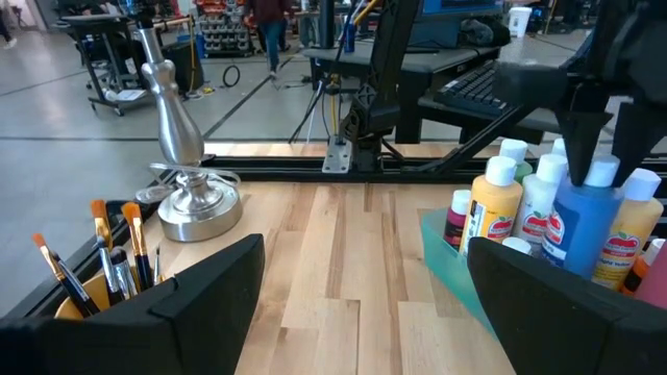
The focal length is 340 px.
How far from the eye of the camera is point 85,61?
11.532 feet

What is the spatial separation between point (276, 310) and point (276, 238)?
0.442 feet

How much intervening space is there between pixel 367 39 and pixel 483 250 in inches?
47.41

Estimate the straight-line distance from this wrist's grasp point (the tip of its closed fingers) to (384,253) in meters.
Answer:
0.373

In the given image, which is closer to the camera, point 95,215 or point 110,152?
point 95,215

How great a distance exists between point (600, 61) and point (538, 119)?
526 millimetres

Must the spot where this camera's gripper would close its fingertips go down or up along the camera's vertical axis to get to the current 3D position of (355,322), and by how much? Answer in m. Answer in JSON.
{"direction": "down", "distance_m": 0.128}

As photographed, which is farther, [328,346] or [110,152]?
[110,152]

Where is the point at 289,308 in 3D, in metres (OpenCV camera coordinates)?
(-0.055, 0.139, 0.396)

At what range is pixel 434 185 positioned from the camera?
619 millimetres

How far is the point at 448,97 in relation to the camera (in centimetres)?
79.7

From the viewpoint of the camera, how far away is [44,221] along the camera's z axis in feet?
6.689

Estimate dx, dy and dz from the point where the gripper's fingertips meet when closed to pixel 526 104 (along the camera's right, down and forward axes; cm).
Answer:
(13.9, -8.6, 15.3)

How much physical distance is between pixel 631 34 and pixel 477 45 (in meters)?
0.928

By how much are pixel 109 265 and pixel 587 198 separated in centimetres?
42.2

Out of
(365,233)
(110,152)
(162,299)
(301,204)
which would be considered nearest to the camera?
(162,299)

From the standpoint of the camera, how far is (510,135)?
0.765 meters

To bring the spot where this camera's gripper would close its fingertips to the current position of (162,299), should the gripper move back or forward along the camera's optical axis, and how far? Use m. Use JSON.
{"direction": "back", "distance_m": 0.045}

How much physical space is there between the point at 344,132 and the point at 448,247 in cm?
29.7

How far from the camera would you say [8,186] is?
2.408 m

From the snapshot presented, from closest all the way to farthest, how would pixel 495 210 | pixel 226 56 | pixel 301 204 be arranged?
pixel 495 210 → pixel 301 204 → pixel 226 56

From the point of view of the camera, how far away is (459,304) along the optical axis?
0.392 m

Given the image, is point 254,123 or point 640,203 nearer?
point 640,203

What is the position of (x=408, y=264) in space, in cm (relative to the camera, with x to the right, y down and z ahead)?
(9.6, 9.8, 45.2)

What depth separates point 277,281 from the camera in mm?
432

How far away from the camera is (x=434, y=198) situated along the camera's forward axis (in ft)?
1.921

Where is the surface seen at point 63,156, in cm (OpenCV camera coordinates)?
(-229.6, -28.5, 280.3)
